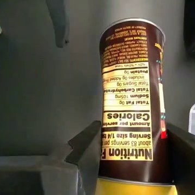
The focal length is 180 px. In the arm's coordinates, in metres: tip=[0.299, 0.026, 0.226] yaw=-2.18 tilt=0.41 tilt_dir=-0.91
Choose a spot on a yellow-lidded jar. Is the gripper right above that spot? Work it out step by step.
Yellow-lidded jar: pixel (130, 92)
Spot straight below the gripper: (133, 127)
Offset right in the image: about -0.004 m
Offset up in the image: about 0.020 m
Image right, in the arm's axes = (cos(yaw), sin(yaw)) = (cos(-2.18), sin(-2.18)) = (-0.572, -0.820)
Image up, in the arm's axes = (-sin(yaw), cos(yaw)) = (0.820, -0.572)
Move = offset right * image right + offset up * image up = -0.004 * (-0.572, -0.820) + 0.020 * (0.820, -0.572) = (0.019, -0.008) m
Target = tip + move = (0.299, 0.026) + (0.019, -0.008) = (0.318, 0.018) m
Length of the move = sqrt(0.019^2 + (-0.008)^2) = 0.021 m
Lined up (within 0.02 m)? 0.021 >= 0.02, so no
